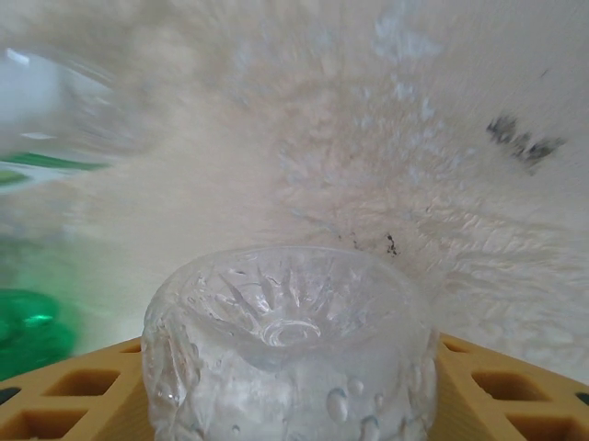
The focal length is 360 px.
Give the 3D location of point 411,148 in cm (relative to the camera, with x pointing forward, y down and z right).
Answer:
(17.1, -3.3, 5.7)

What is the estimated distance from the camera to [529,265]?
164mm

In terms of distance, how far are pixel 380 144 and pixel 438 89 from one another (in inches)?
1.42

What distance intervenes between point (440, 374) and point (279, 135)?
0.14 metres

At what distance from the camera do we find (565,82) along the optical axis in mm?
157

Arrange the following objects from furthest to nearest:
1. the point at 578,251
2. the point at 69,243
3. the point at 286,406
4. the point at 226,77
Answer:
the point at 69,243 → the point at 226,77 → the point at 578,251 → the point at 286,406

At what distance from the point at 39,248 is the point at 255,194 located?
140 millimetres

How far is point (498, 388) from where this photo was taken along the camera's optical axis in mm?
72

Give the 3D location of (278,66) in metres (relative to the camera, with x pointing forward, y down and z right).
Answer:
(0.182, -0.076, -0.007)

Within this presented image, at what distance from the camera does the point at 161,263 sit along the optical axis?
201 mm

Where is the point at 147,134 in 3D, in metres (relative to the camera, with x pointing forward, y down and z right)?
(0.198, -0.046, -0.079)

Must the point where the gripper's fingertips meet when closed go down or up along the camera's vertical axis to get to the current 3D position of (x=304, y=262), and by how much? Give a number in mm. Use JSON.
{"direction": "up", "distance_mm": 21}

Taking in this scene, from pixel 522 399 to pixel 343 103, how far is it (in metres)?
0.14

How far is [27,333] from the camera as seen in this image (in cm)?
17.8

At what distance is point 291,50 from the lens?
18.0cm

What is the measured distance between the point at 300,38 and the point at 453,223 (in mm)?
117

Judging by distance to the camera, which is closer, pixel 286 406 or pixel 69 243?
pixel 286 406

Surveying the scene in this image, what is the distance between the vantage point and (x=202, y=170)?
0.634 ft

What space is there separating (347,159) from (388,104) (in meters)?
0.03

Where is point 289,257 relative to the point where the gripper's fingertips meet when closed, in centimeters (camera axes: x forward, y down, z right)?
(1.1, -2.3, -0.2)

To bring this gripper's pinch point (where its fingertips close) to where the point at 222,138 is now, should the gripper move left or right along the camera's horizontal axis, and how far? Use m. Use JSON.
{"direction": "left", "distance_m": 0.037}

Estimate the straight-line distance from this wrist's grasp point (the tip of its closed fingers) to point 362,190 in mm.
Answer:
101

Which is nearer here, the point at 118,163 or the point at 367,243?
the point at 367,243

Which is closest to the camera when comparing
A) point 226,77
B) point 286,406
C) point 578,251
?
point 286,406

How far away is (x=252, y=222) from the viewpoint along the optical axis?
18.9cm

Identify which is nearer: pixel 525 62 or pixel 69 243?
pixel 525 62

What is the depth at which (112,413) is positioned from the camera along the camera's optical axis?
59 mm
